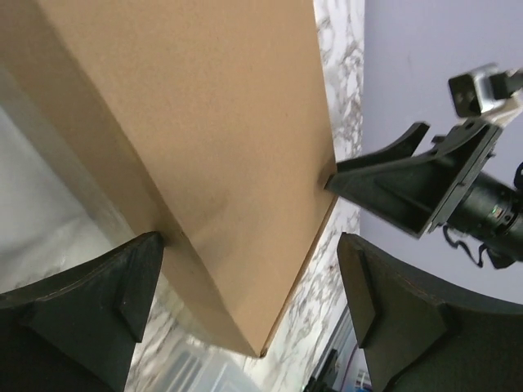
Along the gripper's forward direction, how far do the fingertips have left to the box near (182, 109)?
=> around 2.7 centimeters
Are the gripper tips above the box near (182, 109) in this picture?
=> no
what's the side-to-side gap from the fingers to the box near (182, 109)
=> left by 2.5 centimeters
